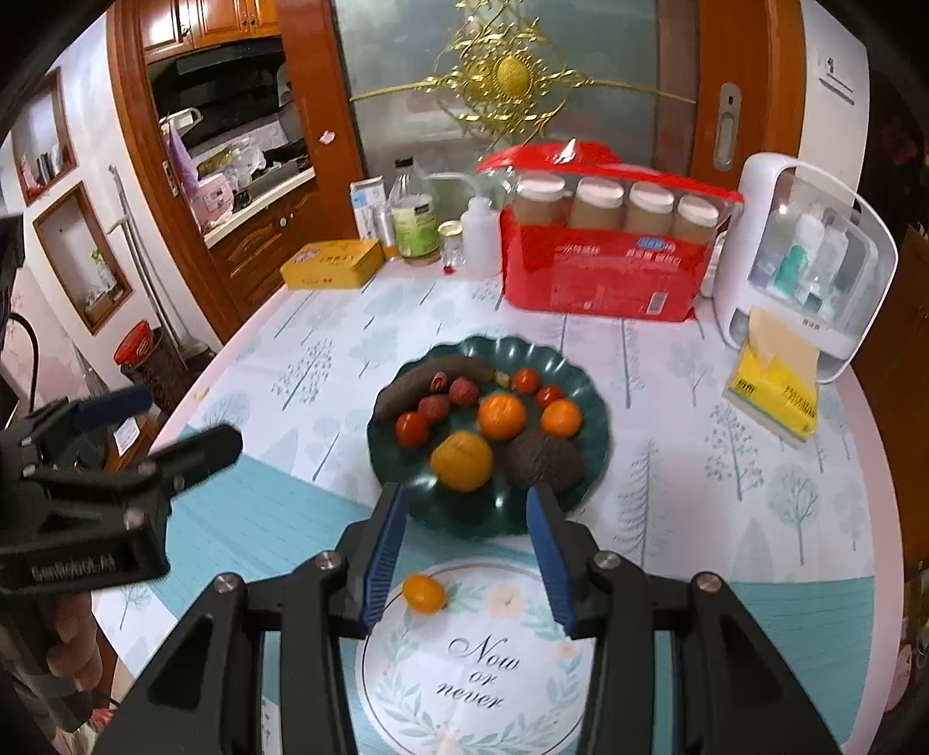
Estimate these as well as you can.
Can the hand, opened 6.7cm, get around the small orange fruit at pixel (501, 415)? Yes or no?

yes

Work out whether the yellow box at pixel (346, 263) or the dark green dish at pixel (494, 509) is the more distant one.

the yellow box

